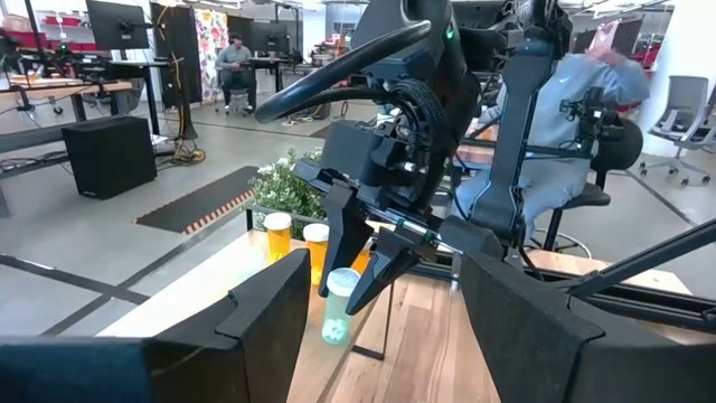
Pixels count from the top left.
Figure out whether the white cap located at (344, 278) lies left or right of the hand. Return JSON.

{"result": "left"}

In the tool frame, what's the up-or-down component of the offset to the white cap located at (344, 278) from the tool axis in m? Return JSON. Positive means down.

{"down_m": 0.09}

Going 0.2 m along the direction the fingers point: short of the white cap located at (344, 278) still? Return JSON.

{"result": false}

